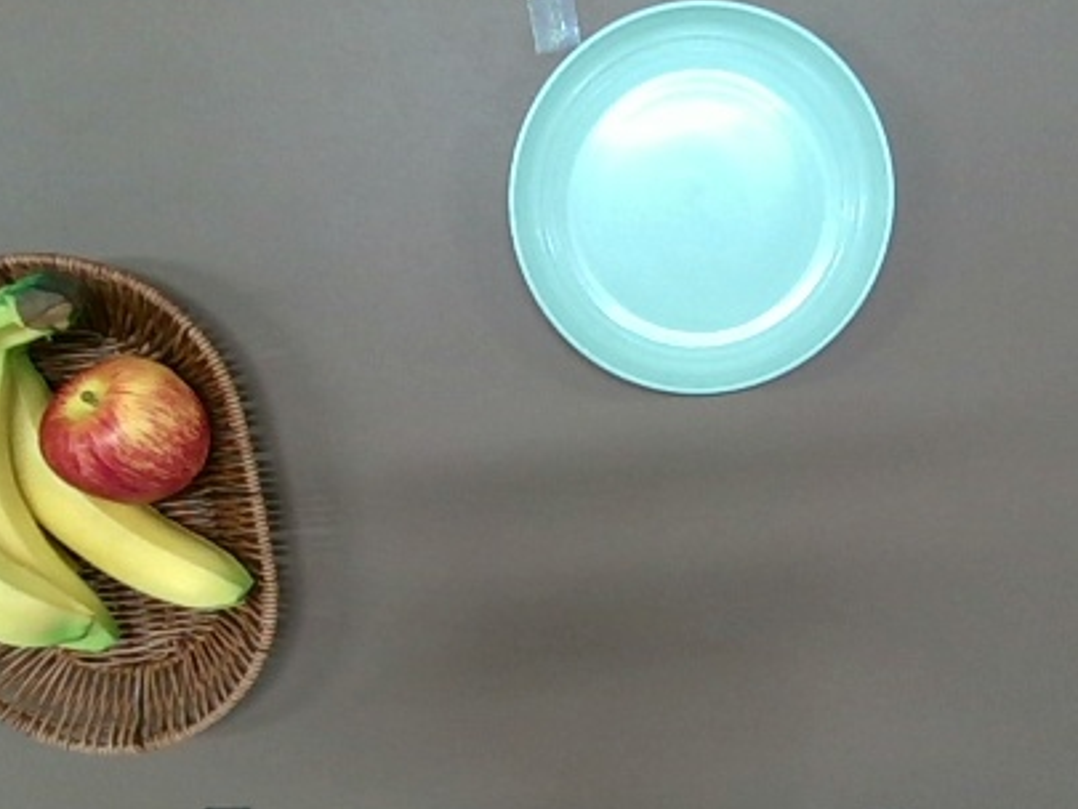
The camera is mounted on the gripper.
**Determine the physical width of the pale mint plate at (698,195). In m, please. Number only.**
0.200

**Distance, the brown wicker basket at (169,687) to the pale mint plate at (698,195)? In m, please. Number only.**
0.408

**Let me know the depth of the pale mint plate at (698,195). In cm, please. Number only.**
54.6

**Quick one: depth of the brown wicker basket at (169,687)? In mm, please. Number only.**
591

